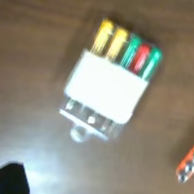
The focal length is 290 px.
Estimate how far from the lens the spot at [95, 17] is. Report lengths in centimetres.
Somewhere near 30.3 centimeters.
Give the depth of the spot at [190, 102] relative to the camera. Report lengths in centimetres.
The depth is 28.8 centimeters.
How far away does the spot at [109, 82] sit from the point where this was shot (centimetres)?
28.3 centimeters from the camera.
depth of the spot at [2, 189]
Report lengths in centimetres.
The depth is 9.1 centimeters.
